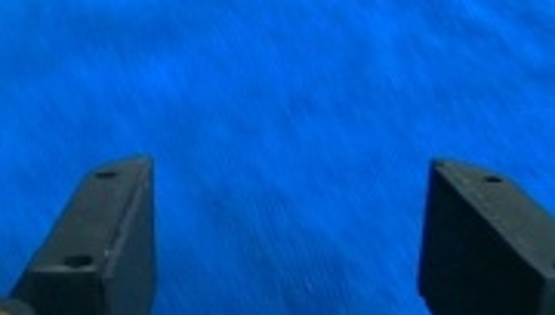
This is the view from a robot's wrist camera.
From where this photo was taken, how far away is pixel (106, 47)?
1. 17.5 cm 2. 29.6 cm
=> 1
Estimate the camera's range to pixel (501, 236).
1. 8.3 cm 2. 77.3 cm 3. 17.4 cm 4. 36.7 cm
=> 1
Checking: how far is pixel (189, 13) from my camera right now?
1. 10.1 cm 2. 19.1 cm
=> 2
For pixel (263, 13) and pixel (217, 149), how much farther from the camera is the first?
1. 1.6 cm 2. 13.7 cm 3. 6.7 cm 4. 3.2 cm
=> 4
